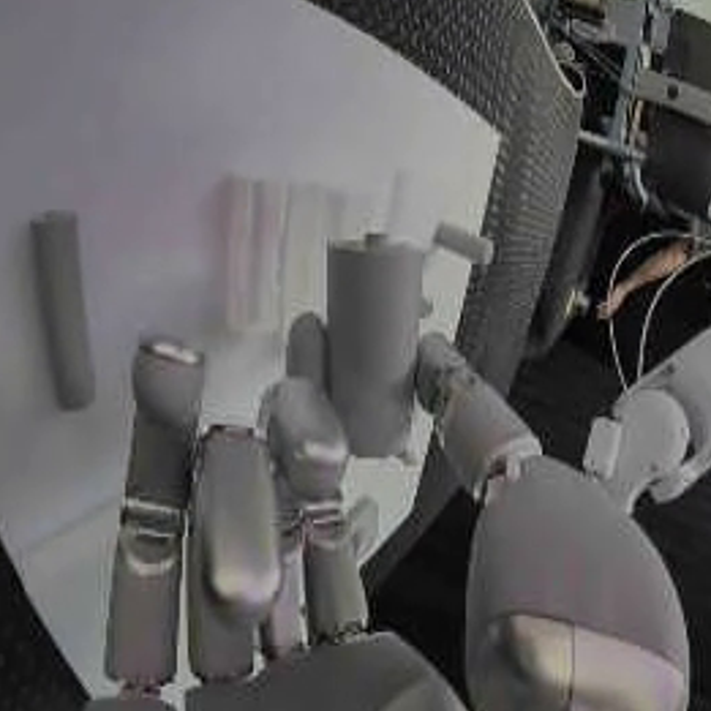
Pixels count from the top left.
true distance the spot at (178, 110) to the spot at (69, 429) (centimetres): 10.3
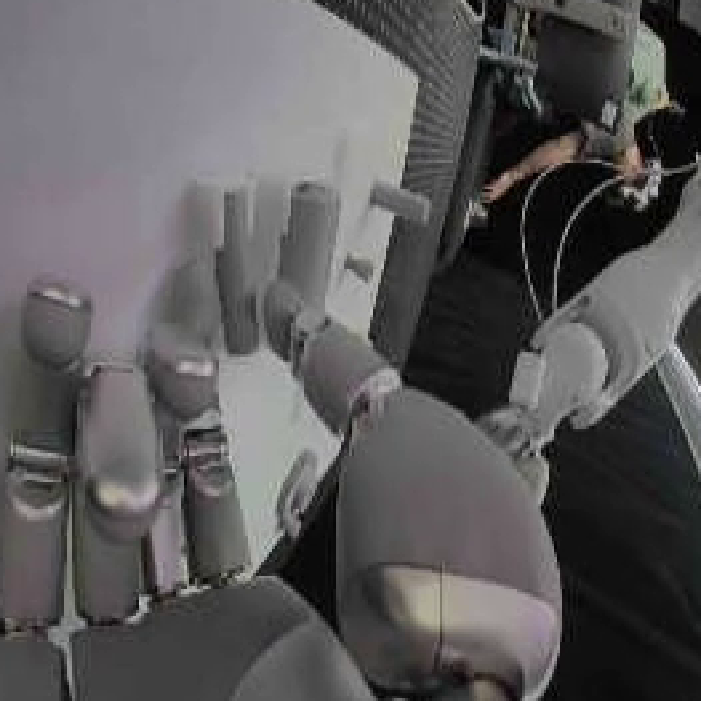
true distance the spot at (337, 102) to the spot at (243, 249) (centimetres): 10.7
